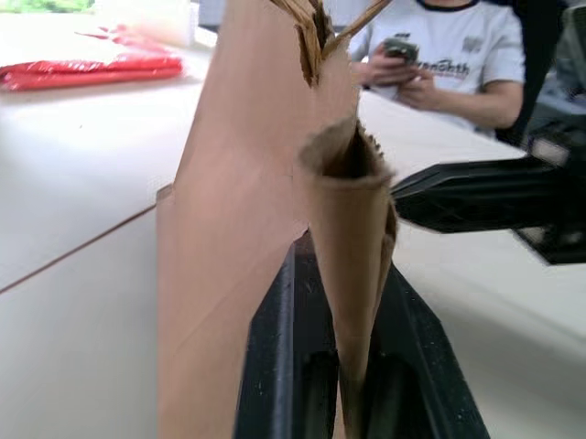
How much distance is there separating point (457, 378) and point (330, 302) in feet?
0.078

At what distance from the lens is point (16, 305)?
181 millimetres

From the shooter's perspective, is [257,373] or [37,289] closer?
[257,373]

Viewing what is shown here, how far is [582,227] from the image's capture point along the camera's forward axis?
0.157 m

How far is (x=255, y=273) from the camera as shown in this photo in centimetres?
10.9

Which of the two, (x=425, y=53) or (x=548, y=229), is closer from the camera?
(x=548, y=229)

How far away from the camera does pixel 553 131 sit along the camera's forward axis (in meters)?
0.162

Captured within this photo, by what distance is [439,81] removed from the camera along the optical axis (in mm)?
881

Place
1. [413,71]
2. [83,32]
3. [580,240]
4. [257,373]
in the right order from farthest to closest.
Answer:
[413,71] > [83,32] > [580,240] > [257,373]

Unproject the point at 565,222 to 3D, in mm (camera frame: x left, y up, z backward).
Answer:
(-123, -2, -159)

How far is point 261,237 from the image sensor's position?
0.113 m

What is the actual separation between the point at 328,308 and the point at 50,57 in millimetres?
470

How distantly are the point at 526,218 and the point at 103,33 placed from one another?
57.2cm

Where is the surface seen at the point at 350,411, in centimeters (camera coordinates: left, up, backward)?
(-1.0, -3.4, -6.3)

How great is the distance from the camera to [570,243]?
161 millimetres

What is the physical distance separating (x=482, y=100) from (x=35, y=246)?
0.933 metres

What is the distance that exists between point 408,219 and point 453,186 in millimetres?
25

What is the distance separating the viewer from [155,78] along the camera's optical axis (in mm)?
475

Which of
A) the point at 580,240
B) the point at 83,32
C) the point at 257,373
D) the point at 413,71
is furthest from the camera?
the point at 413,71

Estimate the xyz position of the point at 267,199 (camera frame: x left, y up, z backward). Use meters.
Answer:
(0.008, 0.006, -0.117)

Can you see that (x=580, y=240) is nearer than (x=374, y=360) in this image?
No

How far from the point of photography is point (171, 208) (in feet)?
0.782

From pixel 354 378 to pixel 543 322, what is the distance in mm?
270
